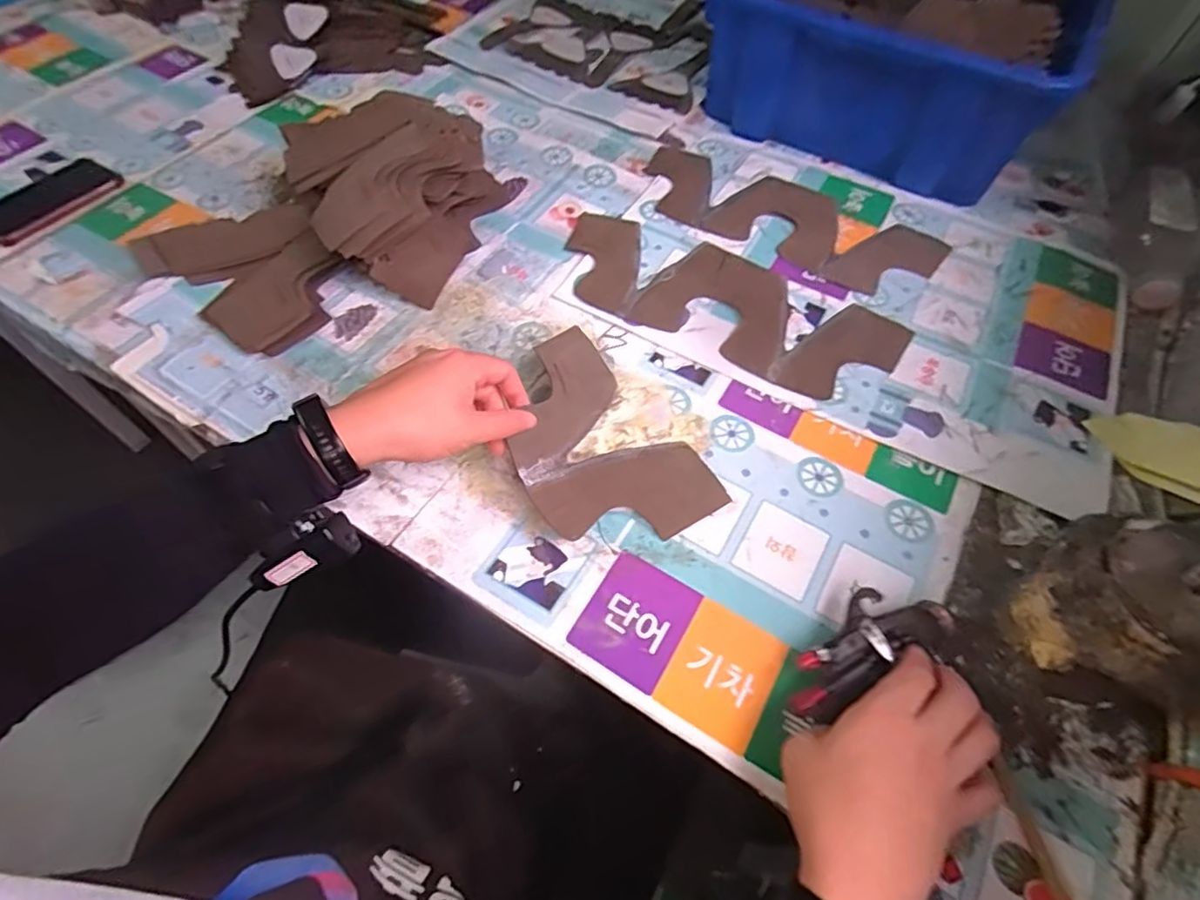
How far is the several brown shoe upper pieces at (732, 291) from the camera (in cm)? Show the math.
Opposite edges: (568, 237), (892, 371)
Actual span ≈ 35.5 cm
Span in pixels = √((892 − 568)² + (371 − 237)²) = 351 px
Focal length ≈ 610 px
Depth = focal length × actual span / span in pixels = 610 × 35.5 / 351 = 61.7 cm
